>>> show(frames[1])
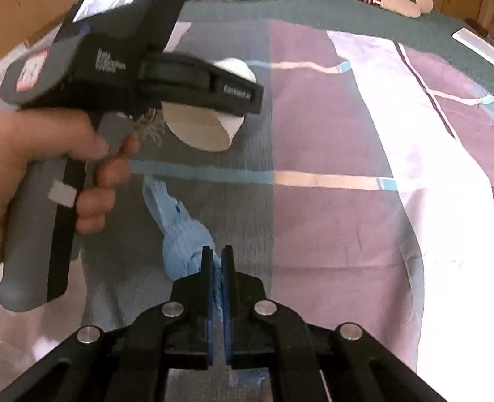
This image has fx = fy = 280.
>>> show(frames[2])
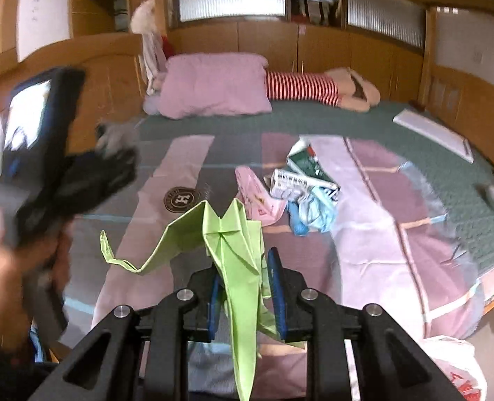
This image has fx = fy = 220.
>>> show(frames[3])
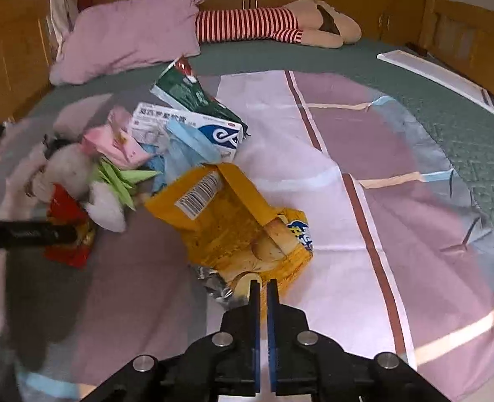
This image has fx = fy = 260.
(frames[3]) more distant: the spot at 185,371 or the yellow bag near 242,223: the yellow bag near 242,223
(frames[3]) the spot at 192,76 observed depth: 28 cm
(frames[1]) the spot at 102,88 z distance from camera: 8 cm
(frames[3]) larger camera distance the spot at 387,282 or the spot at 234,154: the spot at 234,154
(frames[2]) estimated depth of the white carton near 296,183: 38 cm
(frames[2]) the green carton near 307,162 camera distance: 39 cm
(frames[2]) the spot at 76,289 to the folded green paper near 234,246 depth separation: 16 cm
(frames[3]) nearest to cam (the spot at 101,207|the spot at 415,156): the spot at 101,207
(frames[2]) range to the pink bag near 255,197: 38 cm
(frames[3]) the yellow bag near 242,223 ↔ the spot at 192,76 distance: 20 cm
